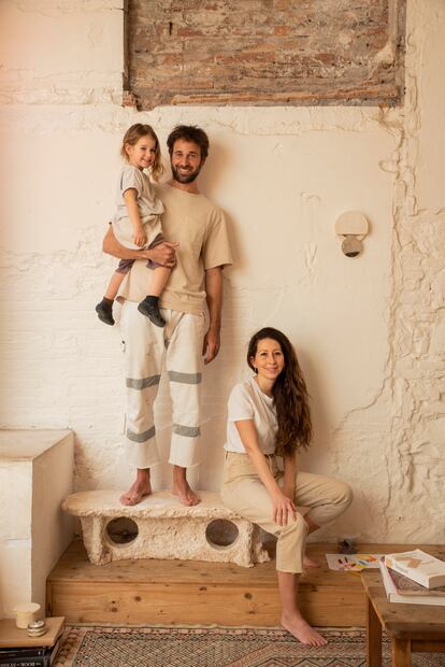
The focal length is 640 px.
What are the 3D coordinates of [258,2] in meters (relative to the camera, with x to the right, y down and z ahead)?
(0.18, -1.63, 3.16)

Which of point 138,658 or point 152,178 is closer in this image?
point 138,658

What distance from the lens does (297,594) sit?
8.52 ft

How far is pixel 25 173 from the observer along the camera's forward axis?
314 centimetres

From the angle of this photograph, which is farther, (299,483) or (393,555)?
(299,483)

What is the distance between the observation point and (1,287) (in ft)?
10.3

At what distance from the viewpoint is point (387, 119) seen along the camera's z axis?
3.11 meters

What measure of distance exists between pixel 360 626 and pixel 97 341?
5.71ft

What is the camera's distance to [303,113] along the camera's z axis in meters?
3.11

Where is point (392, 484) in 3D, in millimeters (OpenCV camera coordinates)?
(836, 741, 3152)

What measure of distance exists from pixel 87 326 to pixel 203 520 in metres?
1.08

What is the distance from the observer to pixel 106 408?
3166 millimetres

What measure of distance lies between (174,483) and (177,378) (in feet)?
1.64

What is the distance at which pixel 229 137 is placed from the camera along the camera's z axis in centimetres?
313

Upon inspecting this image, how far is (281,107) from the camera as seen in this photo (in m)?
3.12

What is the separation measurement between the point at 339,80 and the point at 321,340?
128 centimetres

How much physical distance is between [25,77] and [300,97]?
1.34 m

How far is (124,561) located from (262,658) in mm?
776

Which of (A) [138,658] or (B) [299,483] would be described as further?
(B) [299,483]

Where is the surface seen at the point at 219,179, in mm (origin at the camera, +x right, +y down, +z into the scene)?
(-13, -752, 3131)

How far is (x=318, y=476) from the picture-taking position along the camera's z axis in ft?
9.55
